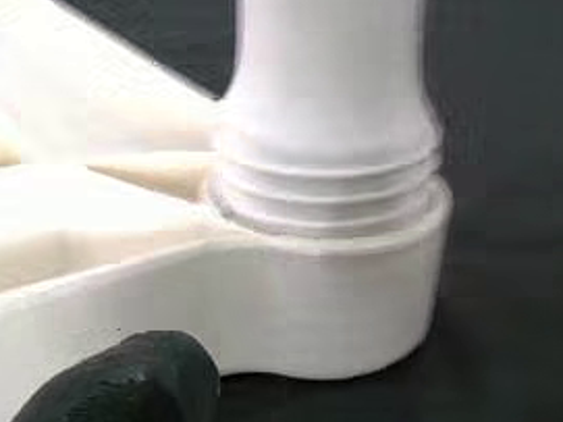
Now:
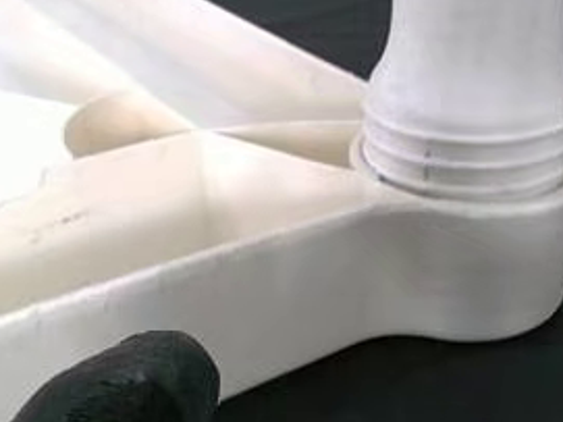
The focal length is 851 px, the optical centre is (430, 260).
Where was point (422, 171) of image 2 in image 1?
[270, 205]
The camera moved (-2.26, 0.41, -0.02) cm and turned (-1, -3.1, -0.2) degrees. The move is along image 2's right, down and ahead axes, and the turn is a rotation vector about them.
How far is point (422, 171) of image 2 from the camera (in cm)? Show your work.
In image 1: (270, 205)
Lens distortion: small
With the camera's turn undone = (270, 205) rotated by (1, 3.1, 0.2) degrees = (317, 190)
Disparity in x = 317 − 422 = -105 px
Pixels from centre = 317 − 430 = -113 px
Depth = (focal length × move right − pixels from centre × move ahead) ÷ disparity = (851 × (-2.26) − (-113) × (-0.02)) ÷ (-105) = (-1923.26 − 2.26) ÷ (-105) = -1925.52 ÷ (-105) = 18.3 cm
